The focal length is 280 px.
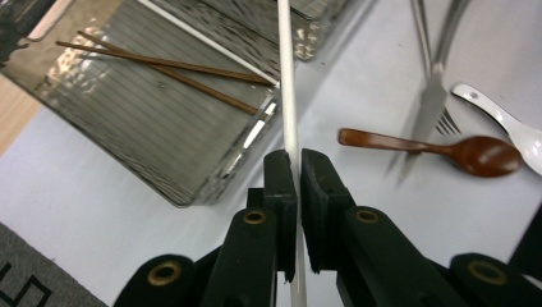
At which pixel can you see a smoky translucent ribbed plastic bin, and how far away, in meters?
[127, 120], 0.304 meters

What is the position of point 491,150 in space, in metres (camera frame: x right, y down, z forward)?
(0.210, -0.003, 0.261)

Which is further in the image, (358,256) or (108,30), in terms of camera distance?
(108,30)

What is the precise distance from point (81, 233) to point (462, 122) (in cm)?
41.4

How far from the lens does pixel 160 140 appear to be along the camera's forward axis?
0.298m

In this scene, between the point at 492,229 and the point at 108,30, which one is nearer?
the point at 492,229

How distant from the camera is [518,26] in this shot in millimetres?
297

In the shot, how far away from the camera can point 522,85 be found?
28.7 cm

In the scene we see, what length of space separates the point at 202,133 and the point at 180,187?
0.060m

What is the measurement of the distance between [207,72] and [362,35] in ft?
0.575

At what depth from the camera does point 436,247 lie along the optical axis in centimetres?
26.7

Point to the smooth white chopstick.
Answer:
(286, 90)

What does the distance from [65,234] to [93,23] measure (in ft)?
0.791

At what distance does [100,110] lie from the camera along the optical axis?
0.308 meters

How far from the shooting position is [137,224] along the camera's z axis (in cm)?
28.7

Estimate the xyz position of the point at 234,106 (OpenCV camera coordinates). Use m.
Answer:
(-0.039, -0.050, 0.297)

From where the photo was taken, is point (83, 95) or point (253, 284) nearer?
point (253, 284)

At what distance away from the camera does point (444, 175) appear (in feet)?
0.911

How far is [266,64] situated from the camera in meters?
0.295
